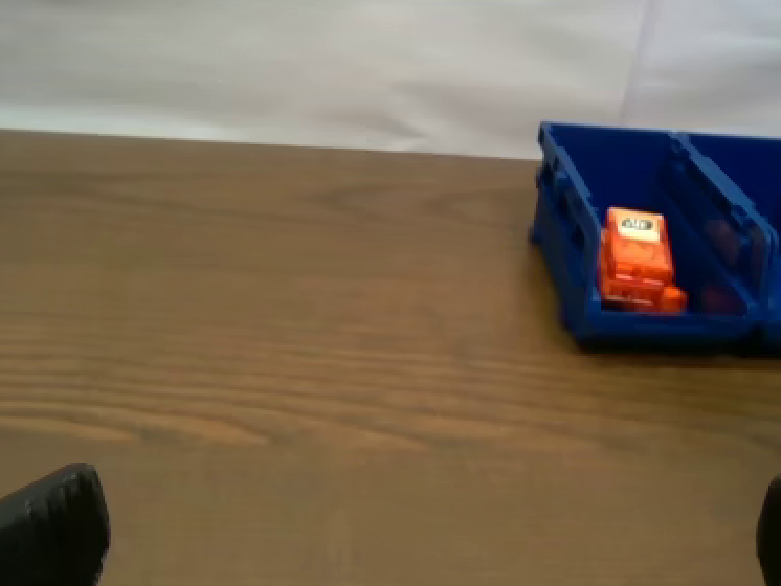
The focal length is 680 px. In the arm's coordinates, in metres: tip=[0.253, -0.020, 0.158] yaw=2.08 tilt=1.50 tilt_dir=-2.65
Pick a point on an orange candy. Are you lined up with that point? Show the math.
Orange candy: at (639, 260)
Where the gripper would land, going straight down: below the picture
Offset right in the picture: about 0.126 m
Offset up in the picture: about 0.291 m
Picture right, in the arm's axes = (cos(yaw), sin(yaw)) = (cos(2.08), sin(2.08)) = (-0.487, 0.873)
Picture up, in the arm's axes = (-sin(yaw), cos(yaw)) = (-0.873, -0.487)
Move = offset right * picture right + offset up * picture up = 0.126 * (-0.487, 0.873) + 0.291 * (-0.873, -0.487) = (-0.315, -0.032) m
Goal = tip + move = (0.253, -0.020) + (-0.315, -0.032) = (-0.062, -0.052) m
Distance to move = sqrt((-0.315)^2 + (-0.032)^2) = 0.317 m
Lined up (within 0.02 m)? 0.317 >= 0.02, so no
